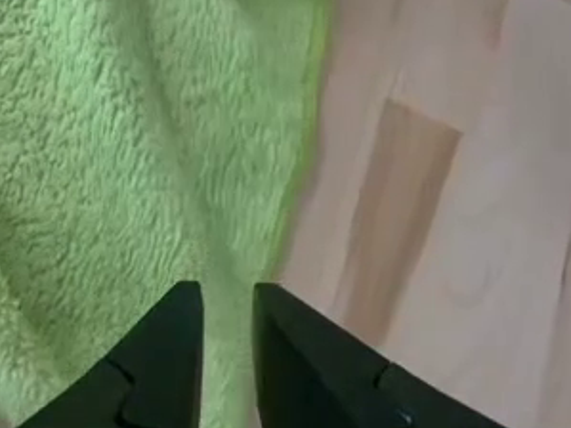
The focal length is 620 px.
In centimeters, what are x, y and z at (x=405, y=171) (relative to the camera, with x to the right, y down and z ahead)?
(3.8, -1.4, 21.2)

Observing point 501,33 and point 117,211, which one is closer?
point 117,211

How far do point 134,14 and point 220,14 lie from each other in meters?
0.027

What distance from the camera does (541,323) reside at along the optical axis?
22.2cm

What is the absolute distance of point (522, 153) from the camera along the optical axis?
9.06 inches

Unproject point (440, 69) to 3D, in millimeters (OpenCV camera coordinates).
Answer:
(52, -50, 223)

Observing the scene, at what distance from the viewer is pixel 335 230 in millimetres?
199

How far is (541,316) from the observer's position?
8.77 inches

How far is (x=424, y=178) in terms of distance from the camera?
0.214m

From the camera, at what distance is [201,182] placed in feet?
0.592

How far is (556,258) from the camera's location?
22.9 centimetres

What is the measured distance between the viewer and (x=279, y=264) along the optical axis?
0.190 m

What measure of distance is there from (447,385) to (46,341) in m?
0.125

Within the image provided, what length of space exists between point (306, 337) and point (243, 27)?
0.424ft

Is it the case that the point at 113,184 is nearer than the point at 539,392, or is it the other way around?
the point at 113,184

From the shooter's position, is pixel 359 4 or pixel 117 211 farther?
pixel 359 4

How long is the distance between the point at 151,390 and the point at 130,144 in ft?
0.377

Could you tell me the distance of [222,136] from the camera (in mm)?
185

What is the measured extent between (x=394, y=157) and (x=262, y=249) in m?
0.057

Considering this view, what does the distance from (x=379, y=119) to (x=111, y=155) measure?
9.0cm

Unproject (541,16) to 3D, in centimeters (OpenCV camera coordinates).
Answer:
(9.2, -7.3, 24.3)
